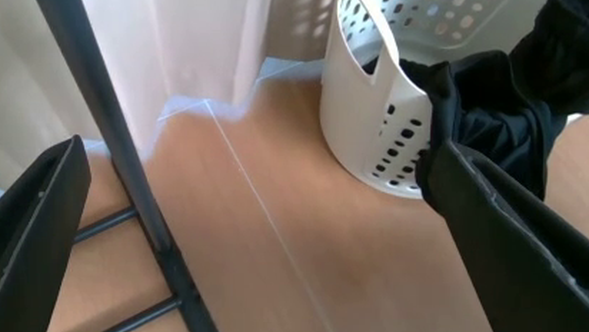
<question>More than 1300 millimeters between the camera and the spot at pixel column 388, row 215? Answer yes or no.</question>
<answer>No</answer>
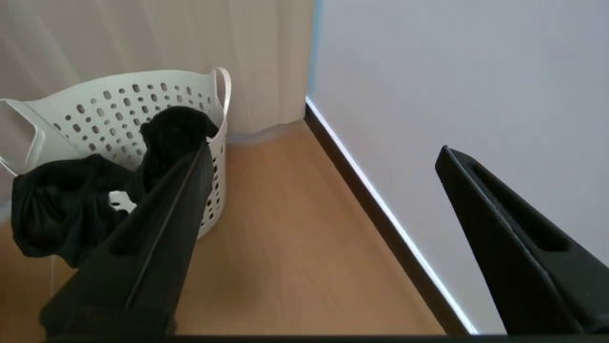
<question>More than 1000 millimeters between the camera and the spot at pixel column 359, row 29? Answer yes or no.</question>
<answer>No</answer>
